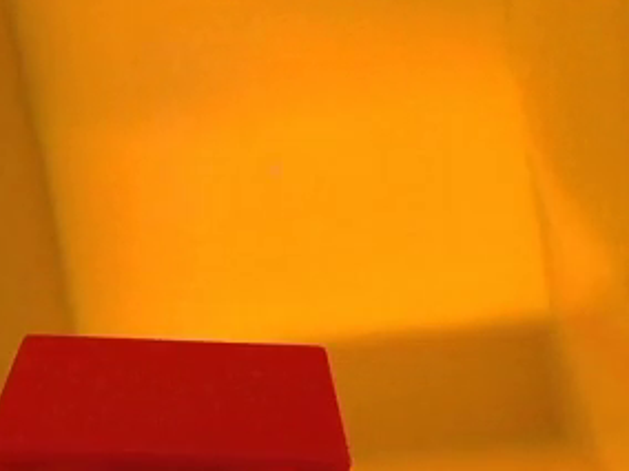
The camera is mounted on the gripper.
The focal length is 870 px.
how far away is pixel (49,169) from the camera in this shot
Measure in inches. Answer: 7.1
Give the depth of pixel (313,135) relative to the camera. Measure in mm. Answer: 177
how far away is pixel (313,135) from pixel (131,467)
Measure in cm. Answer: 11.5
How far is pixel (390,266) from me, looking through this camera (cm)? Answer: 18.1
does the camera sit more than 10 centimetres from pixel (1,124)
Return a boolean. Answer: true
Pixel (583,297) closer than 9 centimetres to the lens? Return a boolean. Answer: false
